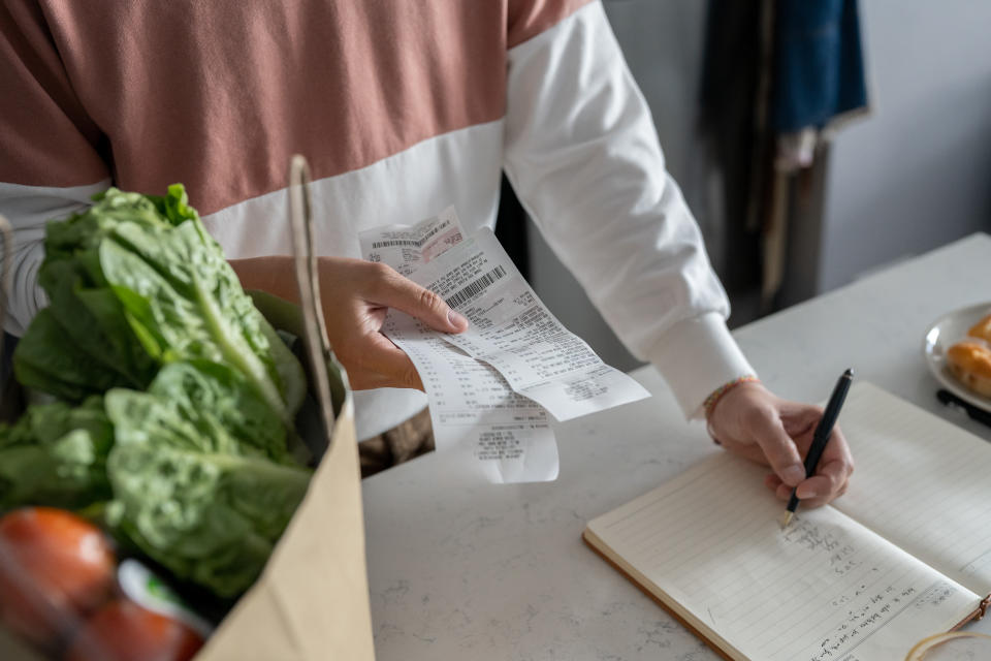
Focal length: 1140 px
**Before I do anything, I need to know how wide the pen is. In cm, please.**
1.1

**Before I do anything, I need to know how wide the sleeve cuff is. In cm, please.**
8.0

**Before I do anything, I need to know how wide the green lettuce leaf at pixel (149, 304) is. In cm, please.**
14.1

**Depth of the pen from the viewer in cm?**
83.5

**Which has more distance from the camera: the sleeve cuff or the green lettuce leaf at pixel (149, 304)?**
sleeve cuff

